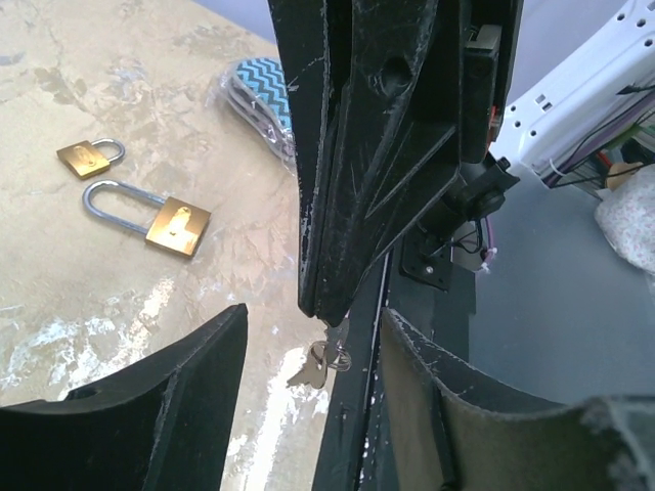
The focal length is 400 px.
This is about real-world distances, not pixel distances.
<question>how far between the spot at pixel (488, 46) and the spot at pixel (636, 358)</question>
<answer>Just about 665 millimeters.</answer>
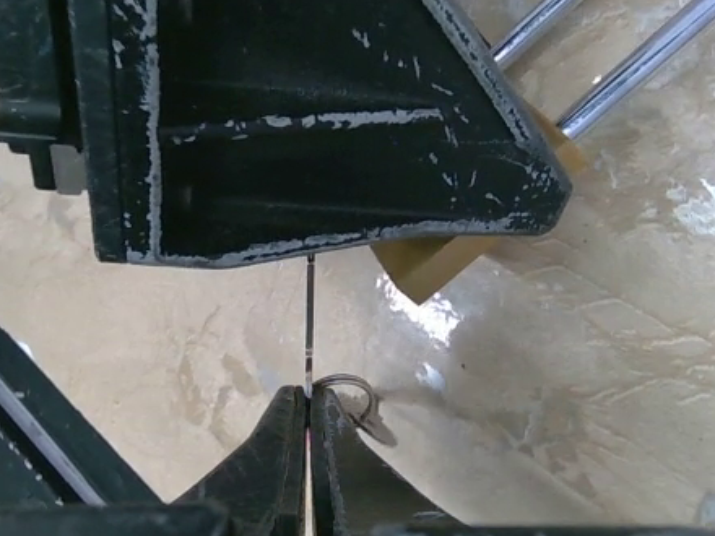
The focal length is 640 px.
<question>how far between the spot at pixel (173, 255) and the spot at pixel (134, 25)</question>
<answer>Just about 36 millimeters.</answer>
